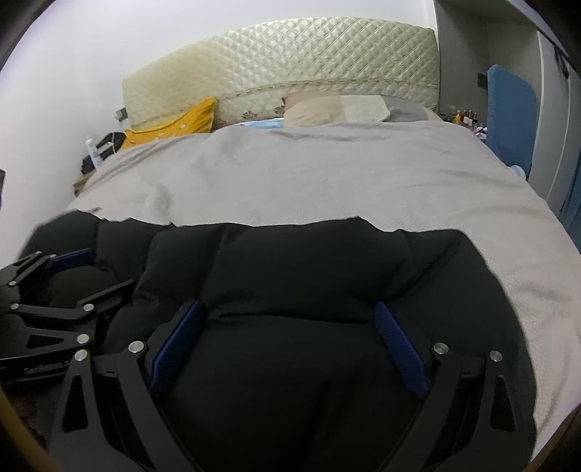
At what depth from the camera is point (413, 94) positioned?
0.787m

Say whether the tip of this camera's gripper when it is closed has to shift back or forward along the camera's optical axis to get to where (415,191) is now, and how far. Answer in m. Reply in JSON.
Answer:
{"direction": "forward", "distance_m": 0.225}

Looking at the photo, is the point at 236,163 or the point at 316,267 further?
the point at 236,163

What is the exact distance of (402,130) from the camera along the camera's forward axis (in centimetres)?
53.7

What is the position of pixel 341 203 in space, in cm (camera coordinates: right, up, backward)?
(8.6, 6.0, -36.8)

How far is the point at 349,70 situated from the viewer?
77.2 cm

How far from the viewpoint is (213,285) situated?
11.9 cm

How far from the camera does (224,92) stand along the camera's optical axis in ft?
2.912

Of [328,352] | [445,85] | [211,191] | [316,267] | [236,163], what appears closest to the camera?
[328,352]

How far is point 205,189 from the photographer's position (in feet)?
1.453

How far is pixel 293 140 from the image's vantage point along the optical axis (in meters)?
0.579

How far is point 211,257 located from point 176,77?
4.012 ft

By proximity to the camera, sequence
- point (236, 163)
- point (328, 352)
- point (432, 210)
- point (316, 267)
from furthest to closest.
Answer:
point (236, 163), point (432, 210), point (316, 267), point (328, 352)

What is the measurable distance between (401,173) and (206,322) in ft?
1.437

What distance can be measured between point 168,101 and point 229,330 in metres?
1.290

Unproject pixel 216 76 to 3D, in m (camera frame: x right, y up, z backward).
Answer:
(-0.363, 0.795, -0.833)

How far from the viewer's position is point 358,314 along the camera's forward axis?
11.1 centimetres

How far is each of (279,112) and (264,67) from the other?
0.808ft

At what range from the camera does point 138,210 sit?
428 mm

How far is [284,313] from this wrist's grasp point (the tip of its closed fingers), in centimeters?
1.9

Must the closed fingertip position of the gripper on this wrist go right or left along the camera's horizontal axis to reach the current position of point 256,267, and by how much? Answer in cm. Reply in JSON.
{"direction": "left", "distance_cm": 2.0}

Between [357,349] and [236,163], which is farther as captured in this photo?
[236,163]

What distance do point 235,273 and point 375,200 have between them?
311 mm

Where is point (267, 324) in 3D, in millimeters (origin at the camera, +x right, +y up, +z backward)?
(-12, -44, -108)

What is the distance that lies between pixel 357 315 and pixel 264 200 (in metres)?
0.318

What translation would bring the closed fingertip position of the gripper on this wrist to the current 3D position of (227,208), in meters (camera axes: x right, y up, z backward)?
(-0.115, 0.091, -0.261)

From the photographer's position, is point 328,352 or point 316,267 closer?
point 328,352
